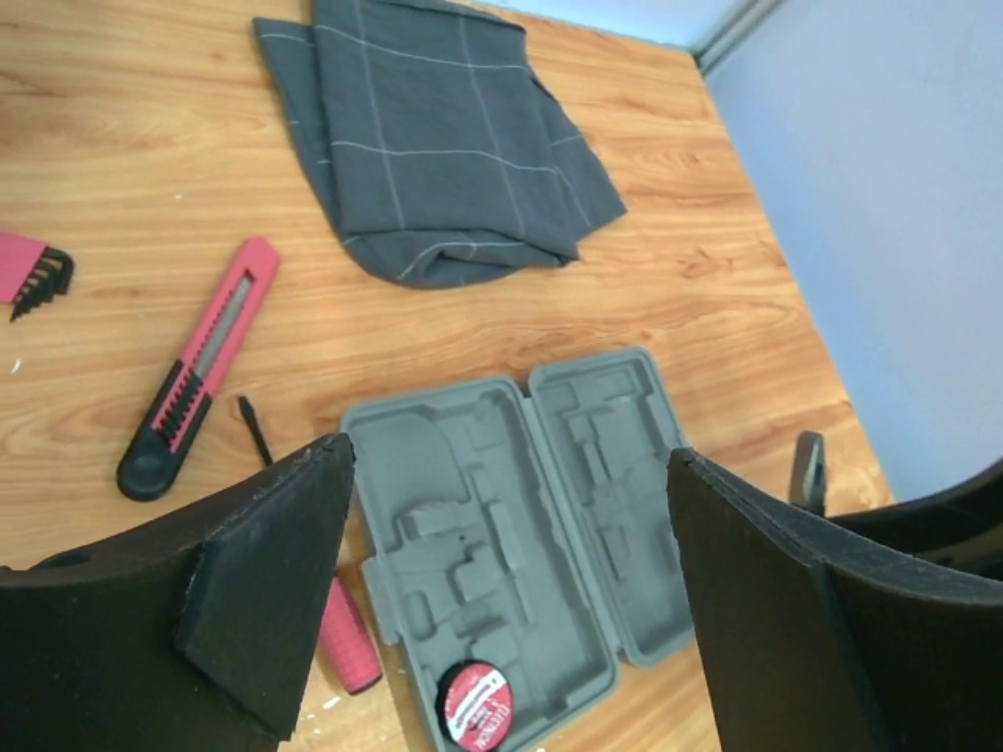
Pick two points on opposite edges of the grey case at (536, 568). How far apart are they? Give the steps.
Real size ≈ 20.2 cm
Edge pixels: (497, 377), (567, 720)
Size in pixels = √((567 - 497)² + (720 - 377)²) = 350 px
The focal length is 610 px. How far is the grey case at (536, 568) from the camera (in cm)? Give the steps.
Distance from the camera = focal length · real size / size in pixels = 610 · 20.2 / 350 = 35.2 cm
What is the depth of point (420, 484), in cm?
35.8
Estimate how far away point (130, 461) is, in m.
0.277
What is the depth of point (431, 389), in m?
0.363
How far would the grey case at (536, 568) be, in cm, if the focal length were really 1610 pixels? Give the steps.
Distance from the camera = focal length · real size / size in pixels = 1610 · 20.2 / 350 = 92.9 cm
